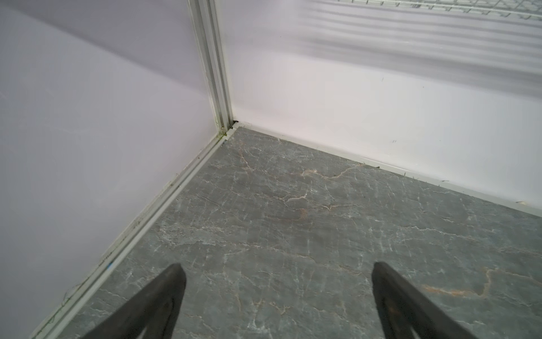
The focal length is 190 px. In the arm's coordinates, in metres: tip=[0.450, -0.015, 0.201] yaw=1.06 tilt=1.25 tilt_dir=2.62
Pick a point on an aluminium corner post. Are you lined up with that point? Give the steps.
Aluminium corner post: pixel (216, 73)
Spot straight below the gripper: (268, 332)
Gap right in the image: about -0.120 m
Gap up in the image: about 0.408 m
Image right, in the arm's axes = (cos(yaw), sin(yaw)) = (cos(1.06), sin(1.06)) = (0.489, 0.872)
Image up, in the arm's axes = (-sin(yaw), cos(yaw)) = (-0.872, 0.489)
Move = gap right * image right + gap up * image up = -0.120 * (0.489, 0.872) + 0.408 * (-0.872, 0.489) = (-0.414, 0.095) m
Goal = tip + move = (0.450, -0.015) + (-0.414, 0.095) = (0.036, 0.080) m
Length of the move = sqrt((-0.414)^2 + 0.095^2) = 0.425 m
Lined up (within 0.02 m)? 0.425 >= 0.02, so no
